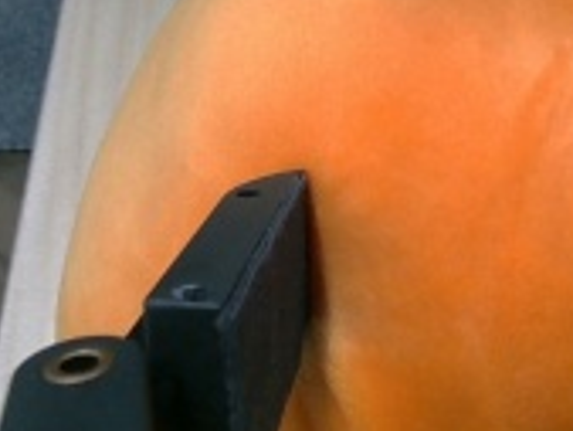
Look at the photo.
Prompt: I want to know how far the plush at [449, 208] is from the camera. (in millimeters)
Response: 87 mm

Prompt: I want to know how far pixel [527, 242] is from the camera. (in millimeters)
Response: 85 mm

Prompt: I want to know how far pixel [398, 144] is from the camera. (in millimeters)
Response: 89 mm

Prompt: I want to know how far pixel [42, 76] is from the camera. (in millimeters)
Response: 1208 mm

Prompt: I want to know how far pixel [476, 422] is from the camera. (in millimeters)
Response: 83 mm

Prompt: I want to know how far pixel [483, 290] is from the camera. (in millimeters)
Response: 85 mm

